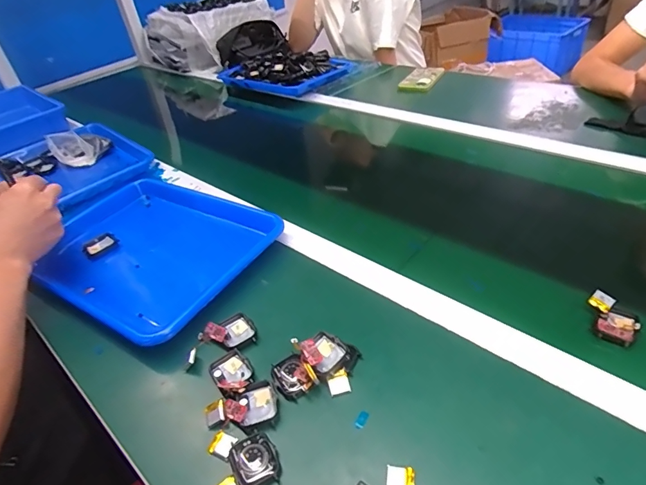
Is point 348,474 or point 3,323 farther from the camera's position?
point 3,323

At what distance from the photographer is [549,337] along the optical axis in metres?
0.44

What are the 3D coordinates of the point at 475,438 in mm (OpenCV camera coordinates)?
(128, 165, 354)

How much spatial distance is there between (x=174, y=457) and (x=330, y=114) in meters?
1.22

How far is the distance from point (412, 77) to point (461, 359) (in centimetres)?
80.6

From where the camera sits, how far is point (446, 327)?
1.481 ft

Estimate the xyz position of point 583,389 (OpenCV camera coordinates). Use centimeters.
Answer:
(23.5, 13.2, 37.9)

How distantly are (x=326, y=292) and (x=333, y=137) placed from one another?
3.480ft

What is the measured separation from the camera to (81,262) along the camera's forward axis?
601 mm

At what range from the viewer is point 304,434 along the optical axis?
0.38 m

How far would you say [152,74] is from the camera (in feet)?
4.76

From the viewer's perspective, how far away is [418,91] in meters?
1.00

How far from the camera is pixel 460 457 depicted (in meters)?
0.34

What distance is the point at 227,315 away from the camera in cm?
49.4

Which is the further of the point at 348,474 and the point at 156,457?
the point at 156,457

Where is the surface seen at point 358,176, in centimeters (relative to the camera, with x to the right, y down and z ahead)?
(13.0, -23.7, 151.4)

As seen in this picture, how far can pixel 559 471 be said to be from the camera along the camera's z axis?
32.9cm

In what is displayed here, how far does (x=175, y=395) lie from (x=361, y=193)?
3.914 feet

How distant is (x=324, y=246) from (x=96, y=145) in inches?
24.46

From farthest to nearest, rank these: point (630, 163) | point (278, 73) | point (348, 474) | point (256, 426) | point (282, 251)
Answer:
point (278, 73), point (630, 163), point (282, 251), point (256, 426), point (348, 474)

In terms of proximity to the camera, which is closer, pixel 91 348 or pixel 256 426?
pixel 256 426

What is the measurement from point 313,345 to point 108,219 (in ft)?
1.49

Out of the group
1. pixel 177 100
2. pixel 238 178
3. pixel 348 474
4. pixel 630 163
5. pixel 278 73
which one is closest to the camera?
pixel 348 474
